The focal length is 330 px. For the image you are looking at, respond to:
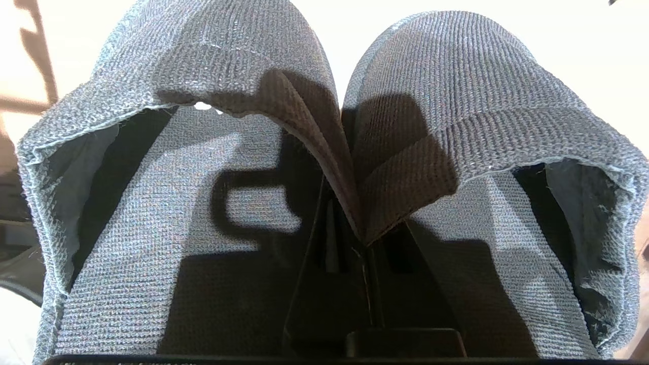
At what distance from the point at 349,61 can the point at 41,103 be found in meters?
0.389

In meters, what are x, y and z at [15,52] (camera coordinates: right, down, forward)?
(-0.372, -0.155, 0.386)

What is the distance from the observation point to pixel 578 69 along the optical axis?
394 mm

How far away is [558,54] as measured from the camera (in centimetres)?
38.8

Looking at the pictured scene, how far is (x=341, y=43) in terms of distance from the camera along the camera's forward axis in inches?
15.11

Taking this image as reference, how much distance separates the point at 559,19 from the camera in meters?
0.373

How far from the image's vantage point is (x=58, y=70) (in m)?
0.394

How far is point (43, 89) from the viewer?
402 millimetres

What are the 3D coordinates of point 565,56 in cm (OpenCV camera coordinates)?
(28.4, -15.1, 38.8)

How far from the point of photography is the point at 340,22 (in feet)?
1.231

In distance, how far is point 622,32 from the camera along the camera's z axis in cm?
37.9
